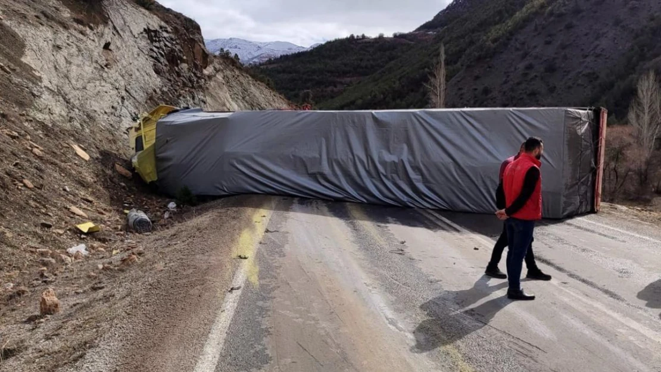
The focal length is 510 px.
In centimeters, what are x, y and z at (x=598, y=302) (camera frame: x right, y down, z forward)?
(270, 117, 509)

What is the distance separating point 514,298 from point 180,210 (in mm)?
7678

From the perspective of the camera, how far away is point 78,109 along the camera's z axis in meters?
12.3

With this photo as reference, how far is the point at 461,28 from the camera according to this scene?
7462cm

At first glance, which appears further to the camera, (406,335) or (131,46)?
(131,46)

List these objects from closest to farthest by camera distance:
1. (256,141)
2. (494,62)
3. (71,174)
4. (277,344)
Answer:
(277,344)
(71,174)
(256,141)
(494,62)

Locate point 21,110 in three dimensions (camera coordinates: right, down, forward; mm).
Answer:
(-6229, -1526, 10195)

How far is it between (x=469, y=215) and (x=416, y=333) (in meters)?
5.96

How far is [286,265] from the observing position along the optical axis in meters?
5.95

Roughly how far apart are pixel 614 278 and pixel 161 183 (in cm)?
954

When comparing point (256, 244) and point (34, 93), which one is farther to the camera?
point (34, 93)

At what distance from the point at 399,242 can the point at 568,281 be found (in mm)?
2428

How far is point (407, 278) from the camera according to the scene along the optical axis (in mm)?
5668

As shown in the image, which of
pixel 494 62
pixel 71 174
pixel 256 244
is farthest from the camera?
pixel 494 62

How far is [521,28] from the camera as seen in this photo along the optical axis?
55.6 m

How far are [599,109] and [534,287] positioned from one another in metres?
6.20

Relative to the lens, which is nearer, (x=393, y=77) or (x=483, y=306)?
(x=483, y=306)

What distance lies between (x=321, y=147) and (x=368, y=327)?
713cm

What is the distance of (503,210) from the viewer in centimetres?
523

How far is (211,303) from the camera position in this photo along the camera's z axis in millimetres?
4594

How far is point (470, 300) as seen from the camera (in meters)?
5.03

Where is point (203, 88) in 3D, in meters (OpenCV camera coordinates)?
(-5.32, -4.08, 21.27)

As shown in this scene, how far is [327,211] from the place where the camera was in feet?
32.1
